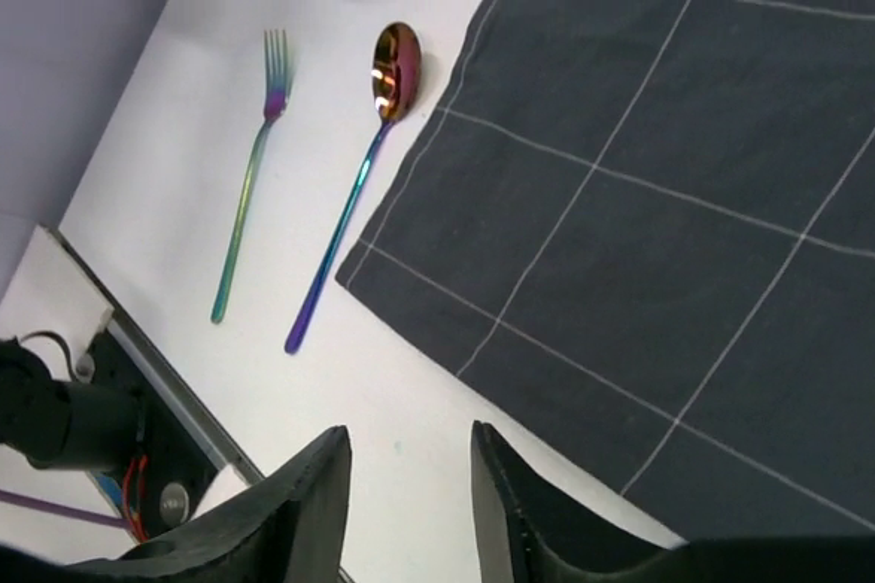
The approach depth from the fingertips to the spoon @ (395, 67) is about 26.8 centimetres.
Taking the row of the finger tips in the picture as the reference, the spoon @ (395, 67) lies above it.
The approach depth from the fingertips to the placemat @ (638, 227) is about 13.6 centimetres.
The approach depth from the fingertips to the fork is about 37.1 centimetres.
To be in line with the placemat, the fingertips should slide 10.0 centimetres right.
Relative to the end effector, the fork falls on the left.
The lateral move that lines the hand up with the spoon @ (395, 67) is 1.4 centimetres left.
